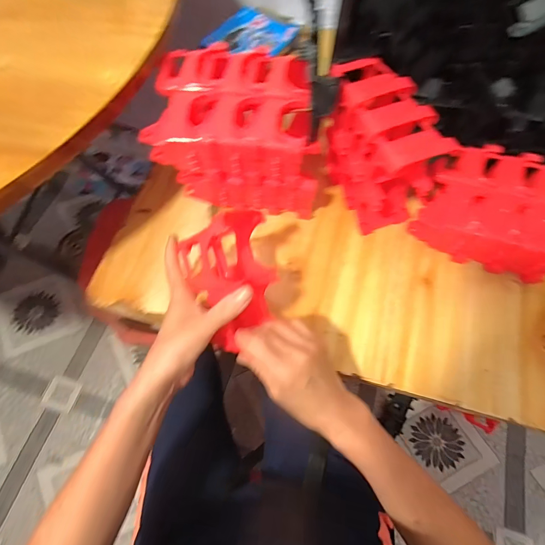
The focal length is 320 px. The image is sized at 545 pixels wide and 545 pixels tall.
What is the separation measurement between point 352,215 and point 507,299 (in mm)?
239

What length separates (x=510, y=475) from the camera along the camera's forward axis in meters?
0.82

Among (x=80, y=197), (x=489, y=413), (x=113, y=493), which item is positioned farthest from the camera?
(x=80, y=197)

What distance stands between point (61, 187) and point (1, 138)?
0.82 m

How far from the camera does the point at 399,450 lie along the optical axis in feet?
1.04

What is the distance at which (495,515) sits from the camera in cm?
78.8

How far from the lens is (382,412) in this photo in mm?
875

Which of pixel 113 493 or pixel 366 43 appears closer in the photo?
pixel 113 493

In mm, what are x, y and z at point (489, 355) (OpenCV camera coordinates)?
(277, 106, 409)

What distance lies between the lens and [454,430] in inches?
33.82

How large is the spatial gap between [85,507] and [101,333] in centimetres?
75.0

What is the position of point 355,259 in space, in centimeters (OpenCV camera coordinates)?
(11.8, -1.8, 45.7)

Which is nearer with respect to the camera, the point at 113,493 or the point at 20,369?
the point at 113,493

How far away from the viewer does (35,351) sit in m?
0.94

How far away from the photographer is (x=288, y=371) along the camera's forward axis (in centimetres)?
29.0

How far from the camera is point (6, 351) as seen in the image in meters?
0.93

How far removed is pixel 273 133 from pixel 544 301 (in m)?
0.42

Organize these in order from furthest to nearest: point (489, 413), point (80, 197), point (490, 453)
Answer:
point (80, 197) → point (490, 453) → point (489, 413)

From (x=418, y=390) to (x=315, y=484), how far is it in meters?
0.19

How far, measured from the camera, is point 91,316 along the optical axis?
962mm

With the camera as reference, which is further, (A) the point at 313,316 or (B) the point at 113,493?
(A) the point at 313,316

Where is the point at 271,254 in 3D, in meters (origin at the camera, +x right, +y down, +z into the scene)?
(-0.001, -0.025, 0.459)

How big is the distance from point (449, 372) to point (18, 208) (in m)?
1.19
